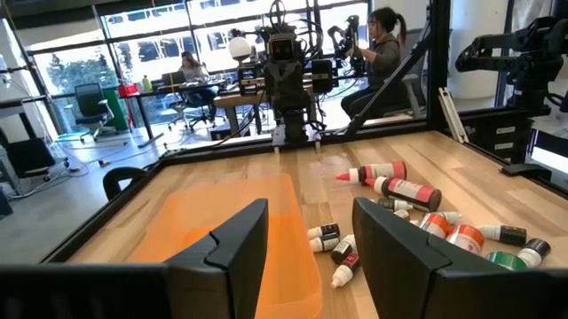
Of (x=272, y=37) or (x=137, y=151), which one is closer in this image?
(x=272, y=37)

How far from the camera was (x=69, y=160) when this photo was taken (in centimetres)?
375.0

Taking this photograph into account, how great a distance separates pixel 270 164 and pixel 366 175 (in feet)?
0.833

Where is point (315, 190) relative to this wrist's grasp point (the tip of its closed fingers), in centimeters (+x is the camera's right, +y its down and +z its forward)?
(4.4, 3.1, 41.9)

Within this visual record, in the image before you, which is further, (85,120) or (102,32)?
(85,120)

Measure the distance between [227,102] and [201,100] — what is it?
2.012 meters

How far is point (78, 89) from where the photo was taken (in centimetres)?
412.6

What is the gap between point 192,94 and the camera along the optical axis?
3747mm

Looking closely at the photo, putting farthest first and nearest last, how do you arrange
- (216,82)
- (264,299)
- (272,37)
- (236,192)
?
(216,82)
(272,37)
(236,192)
(264,299)

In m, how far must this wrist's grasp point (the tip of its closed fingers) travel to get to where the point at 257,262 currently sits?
0.032

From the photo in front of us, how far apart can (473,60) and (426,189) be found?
0.534m

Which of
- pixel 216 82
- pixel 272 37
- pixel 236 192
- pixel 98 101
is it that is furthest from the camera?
pixel 98 101

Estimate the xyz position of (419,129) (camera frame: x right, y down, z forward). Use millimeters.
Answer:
(346, -85, 743)

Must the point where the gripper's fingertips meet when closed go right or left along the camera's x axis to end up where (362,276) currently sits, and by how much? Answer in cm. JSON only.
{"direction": "right", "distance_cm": 7.5}

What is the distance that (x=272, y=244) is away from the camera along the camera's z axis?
0.396 metres

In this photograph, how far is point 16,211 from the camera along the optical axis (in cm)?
271.7

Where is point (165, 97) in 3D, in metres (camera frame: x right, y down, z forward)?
(-1.669, -0.899, 3.971)

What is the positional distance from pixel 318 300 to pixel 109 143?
4886 millimetres

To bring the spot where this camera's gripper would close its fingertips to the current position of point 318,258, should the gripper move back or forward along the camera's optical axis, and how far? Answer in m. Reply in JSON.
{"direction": "forward", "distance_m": 0.248}

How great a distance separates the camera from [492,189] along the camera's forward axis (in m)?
0.445

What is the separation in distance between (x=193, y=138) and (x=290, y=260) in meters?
3.410

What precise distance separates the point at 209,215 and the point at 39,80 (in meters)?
4.781

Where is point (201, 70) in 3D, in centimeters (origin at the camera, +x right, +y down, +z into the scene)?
(-108.2, -117.7, 365.5)

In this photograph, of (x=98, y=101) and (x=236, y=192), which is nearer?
(x=236, y=192)

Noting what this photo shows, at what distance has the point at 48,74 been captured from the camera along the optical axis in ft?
13.224

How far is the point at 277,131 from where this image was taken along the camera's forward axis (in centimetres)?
83.8

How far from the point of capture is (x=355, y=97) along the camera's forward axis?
245.4 centimetres
